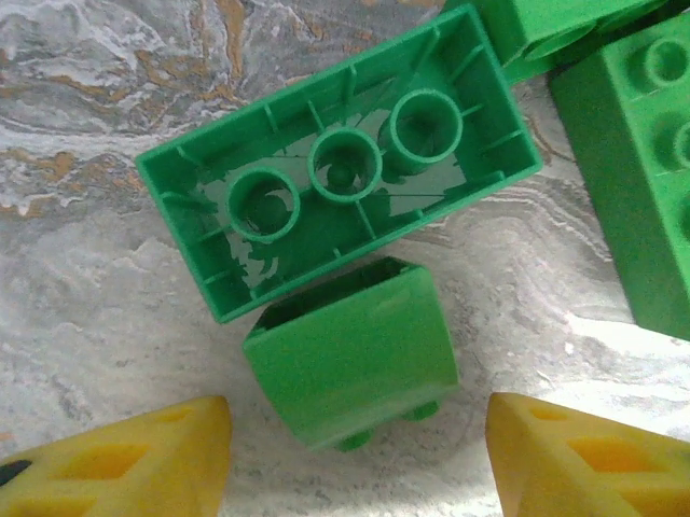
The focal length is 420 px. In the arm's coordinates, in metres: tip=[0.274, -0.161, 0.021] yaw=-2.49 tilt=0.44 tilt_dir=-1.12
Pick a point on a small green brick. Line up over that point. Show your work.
Small green brick: at (350, 365)
Where the gripper would land: (356, 418)
Offset right in the picture: about -0.002 m
Offset up in the picture: about 0.018 m
Picture right, in the arm's axes = (cos(yaw), sin(yaw)) = (cos(-2.49), sin(-2.49)) = (-0.795, -0.606)
Picture up, in the arm's axes = (-sin(yaw), cos(yaw)) = (0.606, -0.795)
Move = offset right * picture right + offset up * picture up = -0.002 * (-0.795, -0.606) + 0.018 * (0.606, -0.795) = (0.012, -0.013) m
Target = tip + move = (0.274, -0.161) + (0.012, -0.013) = (0.286, -0.174) m
Distance to move = sqrt(0.012^2 + (-0.013)^2) = 0.018 m
Lined up to begin with (within 0.02 m)? 0.018 < 0.02, so yes
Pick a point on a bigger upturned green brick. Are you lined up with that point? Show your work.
Bigger upturned green brick: at (345, 167)
Where the gripper would land: (356, 418)
Offset right in the picture: about -0.002 m
Offset up in the picture: about 0.055 m
Picture right, in the arm's axes = (cos(yaw), sin(yaw)) = (cos(-2.49), sin(-2.49)) = (-0.795, -0.606)
Picture up, in the arm's axes = (-sin(yaw), cos(yaw)) = (0.606, -0.795)
Move = offset right * picture right + offset up * picture up = -0.002 * (-0.795, -0.606) + 0.055 * (0.606, -0.795) = (0.035, -0.043) m
Target = tip + move = (0.274, -0.161) + (0.035, -0.043) = (0.309, -0.204) m
Distance to move = sqrt(0.035^2 + (-0.043)^2) = 0.055 m
Lined up (within 0.02 m)? 0.055 >= 0.02, so no
